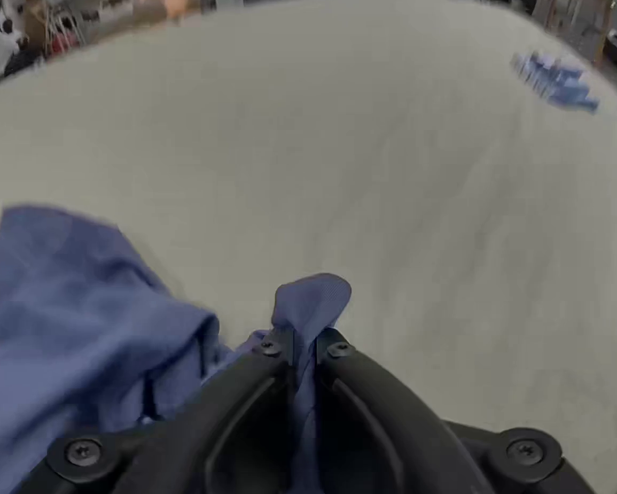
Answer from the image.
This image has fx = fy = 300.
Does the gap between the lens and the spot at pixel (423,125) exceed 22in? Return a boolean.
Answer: False
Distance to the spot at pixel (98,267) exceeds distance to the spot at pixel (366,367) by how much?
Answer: 4.0in.
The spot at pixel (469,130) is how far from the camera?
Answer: 10.7in.
